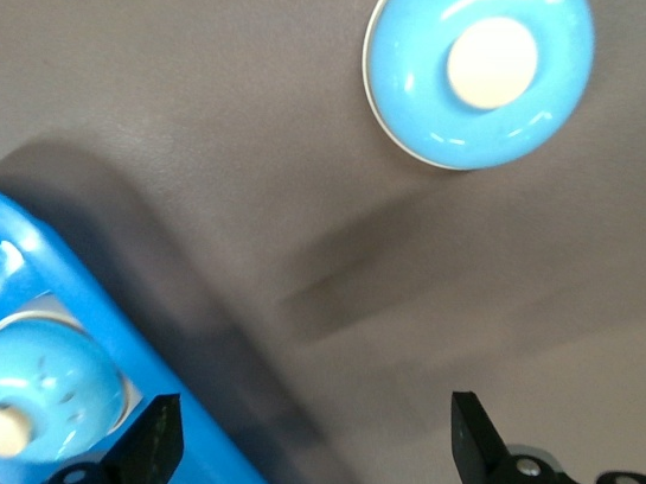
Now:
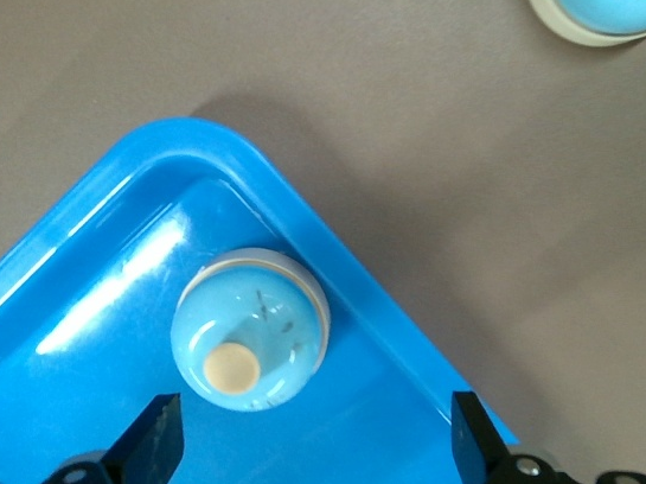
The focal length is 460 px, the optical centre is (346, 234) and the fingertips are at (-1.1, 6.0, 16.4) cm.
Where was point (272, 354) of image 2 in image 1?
[44, 424]
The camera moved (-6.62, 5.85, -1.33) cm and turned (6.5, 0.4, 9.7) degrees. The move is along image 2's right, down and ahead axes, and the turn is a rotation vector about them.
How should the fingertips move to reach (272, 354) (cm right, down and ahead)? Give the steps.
Same point in image 1: (44, 424)
Lens distortion: small
Without the rotation = (44, 424) rotated by (-6.5, -0.4, -9.7) degrees = (64, 542)
Shift in x = 64 - 272 = -208 px
Pixels from centre = 64 - 346 = -282 px
Depth = (focal length * move right - pixels from centre * move ahead) / shift = (460 * (-6.62) - (-282) * (-1.33)) / (-208) = (-3045.2 - 375.06) / (-208) = -3420.26 / (-208) = 16.4 cm
Right of the camera = (x - centre x) * depth / focal length = (272 - 346) * 16.4 / 460 = -2.6 cm
Down from the camera = (y - centre y) * depth / focal length = (354 - 234) * 16.4 / 460 = 4.3 cm
Offset = (right, down, depth) - fingertips = (-2.6, 4.3, 16.4) - (-1.1, 6.0, 16.4) = (-1.5, -1.7, 0.0) cm
Between the fingers? maybe
